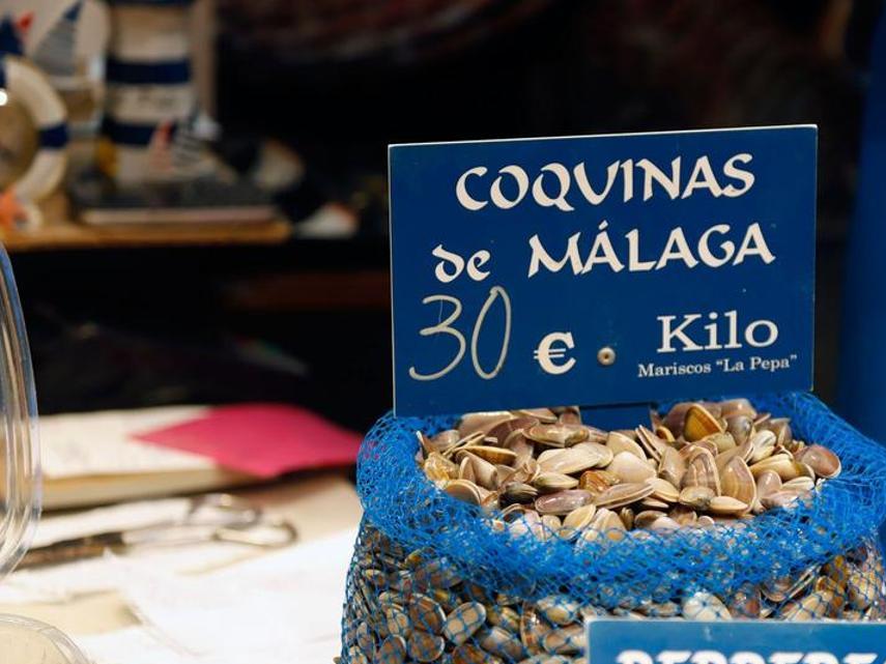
What is the longest dimension of the pile of clam shells @ (624,469)?
1. 0.28 metres
2. 0.43 metres
3. 0.18 metres
4. 0.12 metres
3.
Give me the range from the camera to the metal scissors @ (178,531).
1. 0.77 metres
2. 0.22 metres
3. 0.42 metres
4. 1.42 metres
4.
